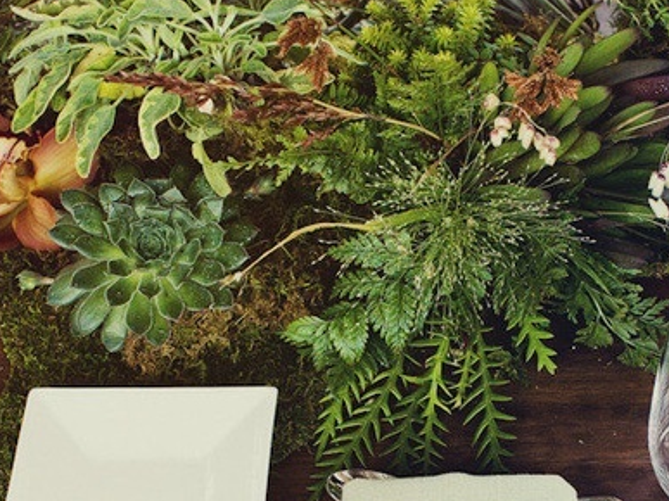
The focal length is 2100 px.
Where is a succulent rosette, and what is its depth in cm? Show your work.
Position in the image: (144, 258)
Edge pixels: (23, 284), (251, 227)
Apparent span = √((251 − 23)² + (284 − 227)²) = 235 px
Actual span ≈ 13.8 cm
Distance = focal length × actual span / apparent span = 2100 × 13.8 / 235 = 123.3 cm
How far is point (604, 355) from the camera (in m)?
1.332
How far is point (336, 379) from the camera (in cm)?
127.7
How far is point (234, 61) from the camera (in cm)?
130.3
